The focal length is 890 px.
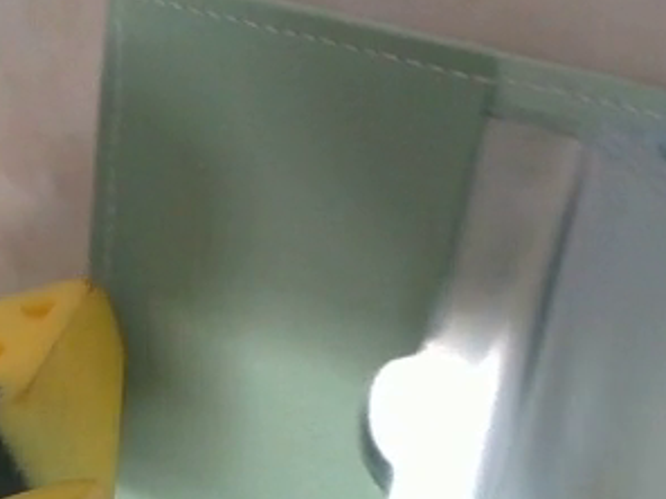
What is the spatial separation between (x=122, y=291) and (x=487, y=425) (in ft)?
0.19

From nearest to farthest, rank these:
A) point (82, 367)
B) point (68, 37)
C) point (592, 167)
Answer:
point (592, 167) < point (82, 367) < point (68, 37)

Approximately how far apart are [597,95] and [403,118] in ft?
0.08

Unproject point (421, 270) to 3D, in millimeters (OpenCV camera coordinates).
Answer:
(12, 3, 115)

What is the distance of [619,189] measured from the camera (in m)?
0.10

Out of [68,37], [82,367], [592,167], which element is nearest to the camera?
[592,167]

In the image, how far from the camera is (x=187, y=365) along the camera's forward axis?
0.14 metres

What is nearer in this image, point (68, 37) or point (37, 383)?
point (37, 383)

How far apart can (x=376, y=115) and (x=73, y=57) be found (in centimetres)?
7.4

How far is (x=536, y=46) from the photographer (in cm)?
11.2

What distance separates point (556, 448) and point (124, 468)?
81 mm

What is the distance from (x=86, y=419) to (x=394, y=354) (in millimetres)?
43

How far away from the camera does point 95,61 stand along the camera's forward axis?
6.13 inches

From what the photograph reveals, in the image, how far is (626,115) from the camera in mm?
104

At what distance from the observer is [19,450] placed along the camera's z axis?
10.3 centimetres

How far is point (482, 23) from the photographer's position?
0.378 ft

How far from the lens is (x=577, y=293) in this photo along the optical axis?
99 millimetres

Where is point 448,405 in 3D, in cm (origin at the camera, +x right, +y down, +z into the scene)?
(1.6, 2.1, 12.2)

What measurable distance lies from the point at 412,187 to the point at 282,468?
0.05m

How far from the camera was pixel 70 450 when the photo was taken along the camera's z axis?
11.5 cm

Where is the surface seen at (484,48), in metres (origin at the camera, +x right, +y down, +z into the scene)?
(0.020, -0.027, 0.115)

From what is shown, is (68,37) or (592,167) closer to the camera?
(592,167)
